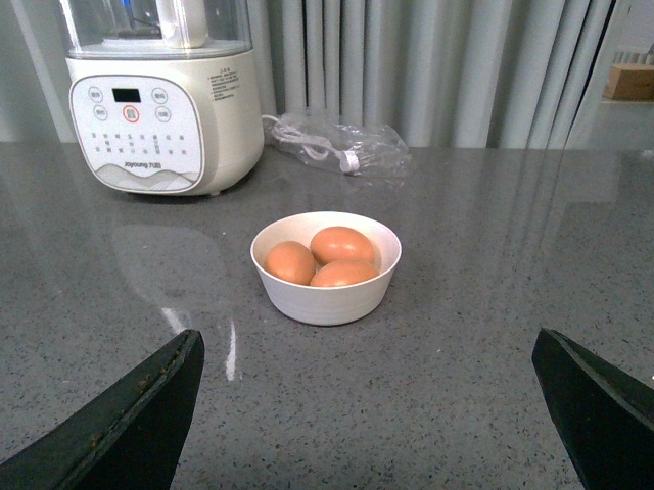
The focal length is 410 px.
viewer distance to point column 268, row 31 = 634 millimeters
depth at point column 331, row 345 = 292 millimeters
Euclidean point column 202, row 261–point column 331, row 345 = 166 millimeters
